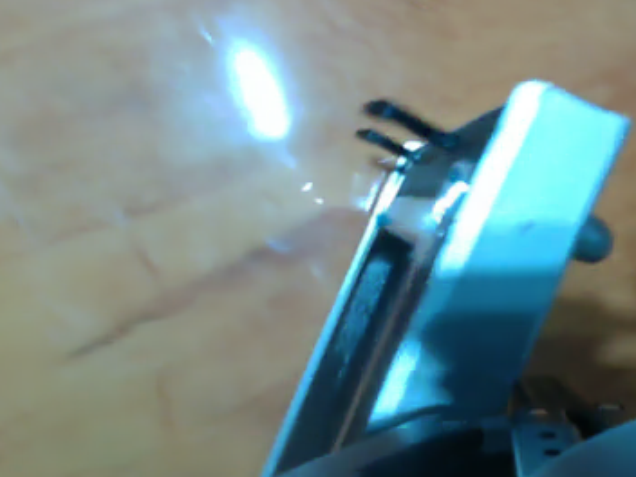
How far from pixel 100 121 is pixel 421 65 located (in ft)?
0.579

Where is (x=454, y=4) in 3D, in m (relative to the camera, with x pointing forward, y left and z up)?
(0.445, -0.076, 0.130)

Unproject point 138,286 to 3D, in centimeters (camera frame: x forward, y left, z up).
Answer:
(45.6, 9.6, -2.6)

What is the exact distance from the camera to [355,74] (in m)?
0.448

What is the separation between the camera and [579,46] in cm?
44.5

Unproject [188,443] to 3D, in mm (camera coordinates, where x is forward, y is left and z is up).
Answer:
(461, 69, -111)

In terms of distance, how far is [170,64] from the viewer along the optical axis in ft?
1.473

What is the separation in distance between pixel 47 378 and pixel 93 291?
0.170 feet

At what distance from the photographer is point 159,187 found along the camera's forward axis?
1.486 feet

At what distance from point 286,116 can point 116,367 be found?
16.4cm

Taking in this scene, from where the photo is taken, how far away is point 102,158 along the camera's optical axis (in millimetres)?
452

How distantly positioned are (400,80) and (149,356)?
0.204m

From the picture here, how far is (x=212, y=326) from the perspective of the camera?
45.7cm

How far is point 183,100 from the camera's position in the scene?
1.476ft

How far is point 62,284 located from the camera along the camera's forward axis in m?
0.457

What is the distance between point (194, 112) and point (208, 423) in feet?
0.556

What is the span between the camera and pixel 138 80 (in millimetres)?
450

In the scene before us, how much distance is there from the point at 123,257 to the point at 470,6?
0.235 m
